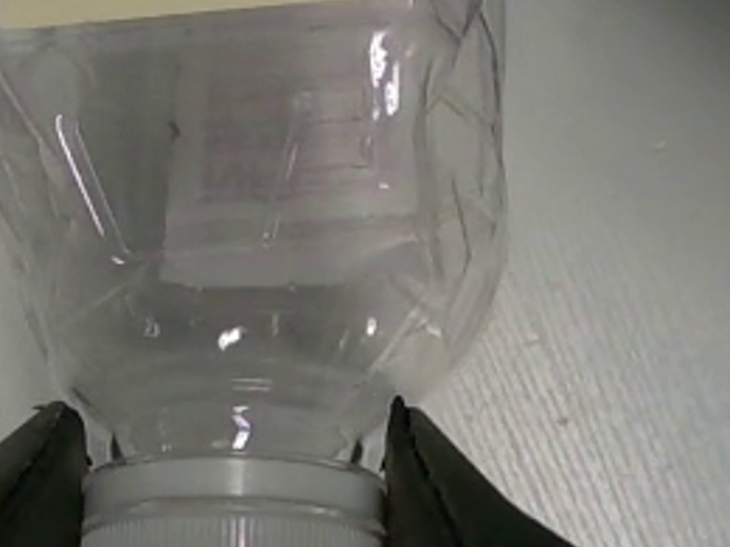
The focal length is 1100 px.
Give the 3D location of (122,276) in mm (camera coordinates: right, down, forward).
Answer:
(-31, 0, 137)

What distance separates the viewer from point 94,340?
139 millimetres

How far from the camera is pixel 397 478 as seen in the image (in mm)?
130

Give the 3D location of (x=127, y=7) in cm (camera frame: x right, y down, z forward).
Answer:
(-2.9, -3.2, 13.2)

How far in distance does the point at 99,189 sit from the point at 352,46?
3.6 centimetres

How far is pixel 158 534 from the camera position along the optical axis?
128 millimetres

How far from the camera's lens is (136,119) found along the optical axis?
0.134 meters

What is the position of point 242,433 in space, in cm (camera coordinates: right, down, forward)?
(-1.5, 2.0, 13.6)

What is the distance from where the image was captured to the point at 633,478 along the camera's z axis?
0.994 ft

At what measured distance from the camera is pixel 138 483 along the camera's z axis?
0.130 m

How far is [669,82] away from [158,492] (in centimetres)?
25.9

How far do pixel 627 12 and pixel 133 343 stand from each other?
259 millimetres

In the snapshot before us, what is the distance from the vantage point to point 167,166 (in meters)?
0.135

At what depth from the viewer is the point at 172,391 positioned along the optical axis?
13.8cm

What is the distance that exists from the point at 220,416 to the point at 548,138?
224 millimetres

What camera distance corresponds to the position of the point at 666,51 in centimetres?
34.9
